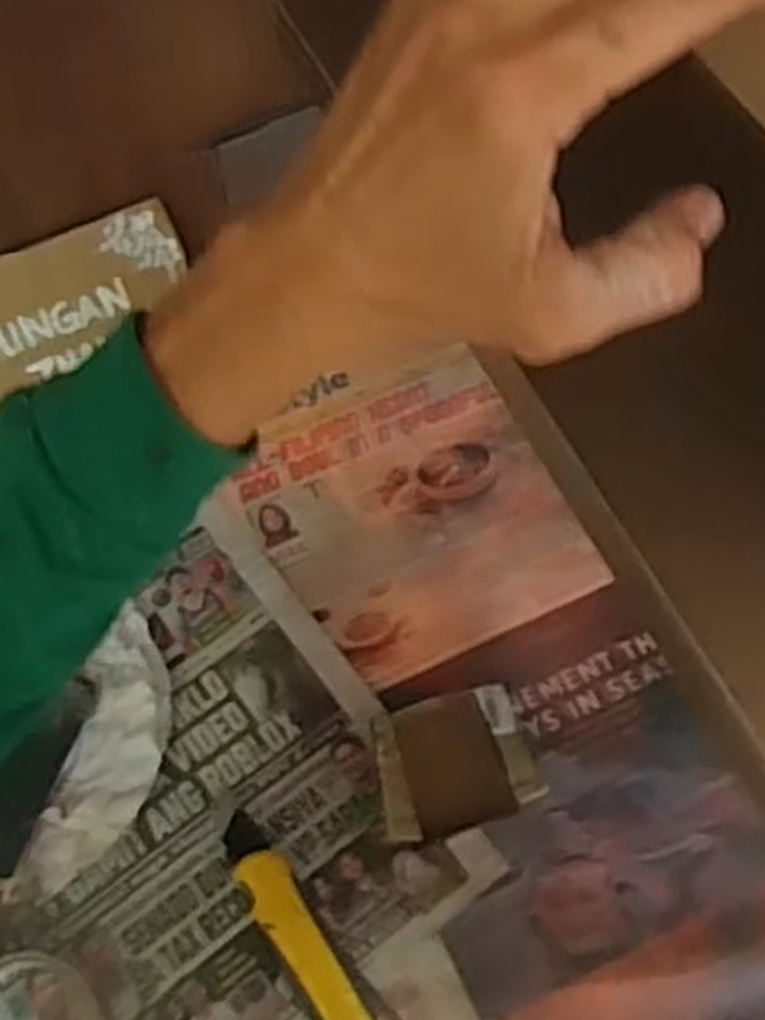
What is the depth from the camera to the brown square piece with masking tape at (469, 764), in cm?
70.4
